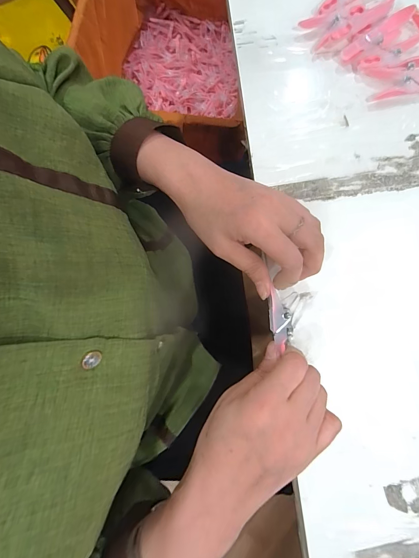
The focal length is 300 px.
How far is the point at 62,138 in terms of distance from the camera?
21.3 centimetres

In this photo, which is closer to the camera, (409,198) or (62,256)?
(62,256)

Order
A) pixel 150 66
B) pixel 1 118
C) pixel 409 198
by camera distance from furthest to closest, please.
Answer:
pixel 150 66 > pixel 409 198 > pixel 1 118

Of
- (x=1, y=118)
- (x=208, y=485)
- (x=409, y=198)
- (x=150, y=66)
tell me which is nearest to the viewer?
(x=1, y=118)

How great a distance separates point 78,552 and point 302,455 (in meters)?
0.139

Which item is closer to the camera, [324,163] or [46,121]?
[46,121]

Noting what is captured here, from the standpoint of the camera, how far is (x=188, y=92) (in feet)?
2.843

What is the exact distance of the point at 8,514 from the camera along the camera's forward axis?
186 mm

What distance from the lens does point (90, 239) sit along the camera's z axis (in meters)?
0.205

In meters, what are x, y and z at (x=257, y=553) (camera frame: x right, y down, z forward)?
(0.156, 0.763, 1.033)

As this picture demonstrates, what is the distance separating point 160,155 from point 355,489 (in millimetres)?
321

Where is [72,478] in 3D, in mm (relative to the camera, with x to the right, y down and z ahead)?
(-72, 104, 201)

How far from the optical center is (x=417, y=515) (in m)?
0.265

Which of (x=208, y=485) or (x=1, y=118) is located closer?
(x=1, y=118)

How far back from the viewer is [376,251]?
10.73 inches

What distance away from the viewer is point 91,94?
10.06 inches

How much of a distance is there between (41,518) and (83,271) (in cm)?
12.6

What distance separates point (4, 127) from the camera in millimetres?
185

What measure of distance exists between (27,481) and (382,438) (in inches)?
10.01

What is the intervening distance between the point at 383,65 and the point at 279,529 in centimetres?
119.4

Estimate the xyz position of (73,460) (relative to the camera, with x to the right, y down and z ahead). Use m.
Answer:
(-0.073, 0.095, 0.201)

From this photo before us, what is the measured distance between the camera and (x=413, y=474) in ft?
0.870

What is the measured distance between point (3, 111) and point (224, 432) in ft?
0.839
